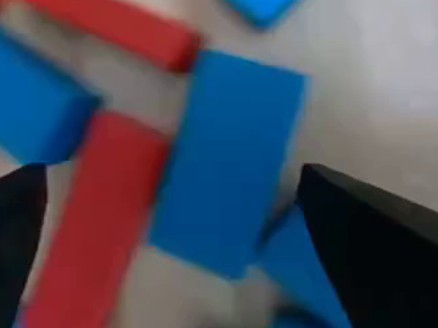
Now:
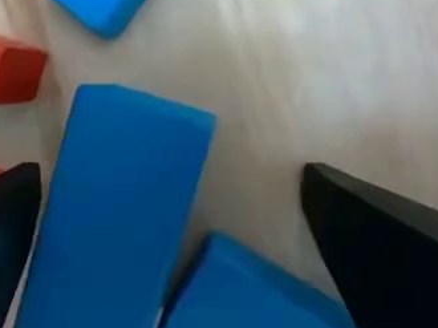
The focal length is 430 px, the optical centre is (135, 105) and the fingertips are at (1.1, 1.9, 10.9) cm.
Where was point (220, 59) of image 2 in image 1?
[347, 53]
